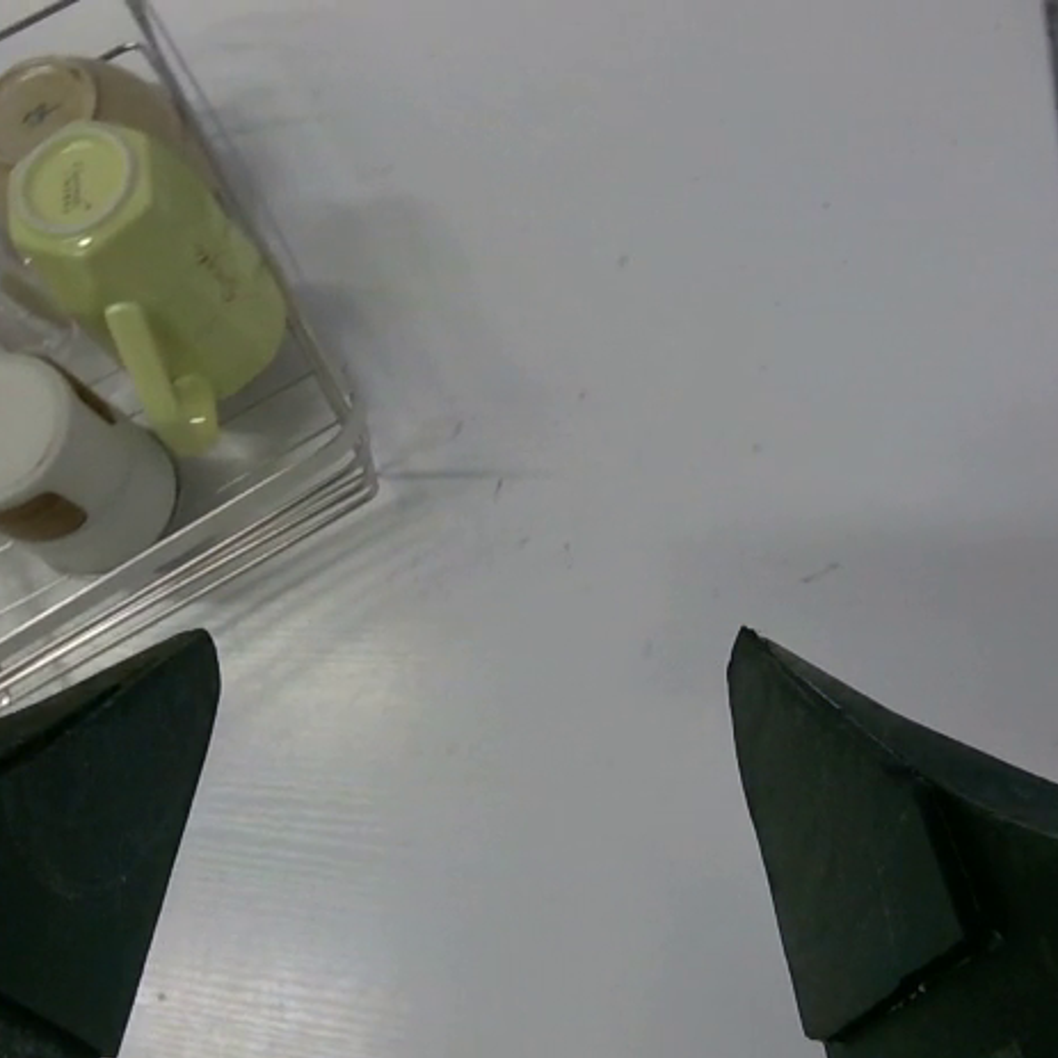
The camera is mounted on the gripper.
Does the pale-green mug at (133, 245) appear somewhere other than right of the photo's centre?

Yes.

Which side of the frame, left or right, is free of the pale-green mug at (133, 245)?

Right.

